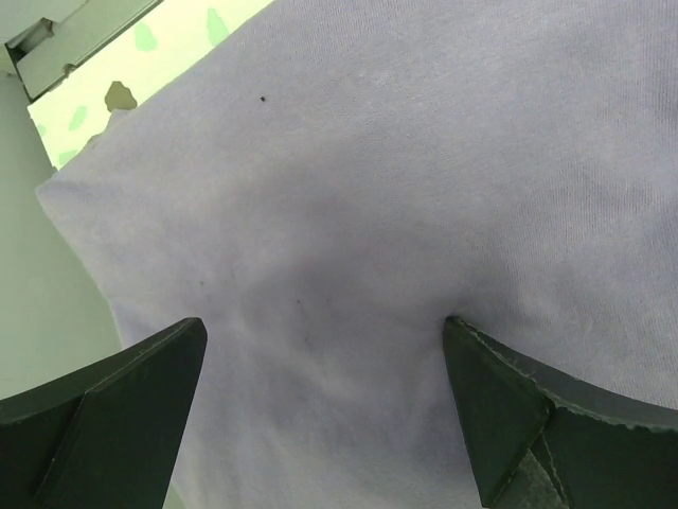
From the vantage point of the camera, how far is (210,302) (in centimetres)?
18.1

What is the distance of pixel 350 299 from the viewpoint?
15.7 cm

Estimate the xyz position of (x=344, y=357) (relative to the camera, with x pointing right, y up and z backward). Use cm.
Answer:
(0.0, -3.9, -16.1)

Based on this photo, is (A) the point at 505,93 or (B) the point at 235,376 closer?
(A) the point at 505,93

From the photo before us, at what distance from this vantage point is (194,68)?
16.8cm

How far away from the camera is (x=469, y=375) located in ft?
0.391

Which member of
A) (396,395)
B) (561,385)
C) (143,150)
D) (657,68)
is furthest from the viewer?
(143,150)

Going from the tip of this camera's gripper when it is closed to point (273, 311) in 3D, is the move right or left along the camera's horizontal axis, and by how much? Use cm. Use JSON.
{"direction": "left", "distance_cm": 2.2}

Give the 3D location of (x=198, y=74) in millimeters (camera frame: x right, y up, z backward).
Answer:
(-60, 74, -167)

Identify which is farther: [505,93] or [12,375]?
[12,375]

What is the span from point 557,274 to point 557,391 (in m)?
0.061

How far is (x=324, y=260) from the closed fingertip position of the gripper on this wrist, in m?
0.026

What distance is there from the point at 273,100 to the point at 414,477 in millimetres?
153

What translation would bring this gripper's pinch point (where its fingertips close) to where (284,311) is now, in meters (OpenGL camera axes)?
(-0.017, 0.003, -0.020)

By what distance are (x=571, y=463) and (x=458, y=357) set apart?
0.062m

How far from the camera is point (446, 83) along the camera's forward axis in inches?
5.32

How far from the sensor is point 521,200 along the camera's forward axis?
0.432 feet

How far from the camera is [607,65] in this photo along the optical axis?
12.2 centimetres

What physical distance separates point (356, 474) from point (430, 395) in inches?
1.83

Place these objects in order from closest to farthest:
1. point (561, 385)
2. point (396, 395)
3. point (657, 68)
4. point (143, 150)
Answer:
point (561, 385) → point (657, 68) → point (396, 395) → point (143, 150)

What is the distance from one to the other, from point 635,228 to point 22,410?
0.158 metres

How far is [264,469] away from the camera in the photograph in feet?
0.596

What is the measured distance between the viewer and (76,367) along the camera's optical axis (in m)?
0.221

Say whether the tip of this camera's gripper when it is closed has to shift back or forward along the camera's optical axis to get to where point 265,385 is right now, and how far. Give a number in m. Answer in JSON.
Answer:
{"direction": "forward", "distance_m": 0.030}

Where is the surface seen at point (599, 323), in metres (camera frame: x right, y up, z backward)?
(0.082, -0.021, -0.132)

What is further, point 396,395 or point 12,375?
point 12,375
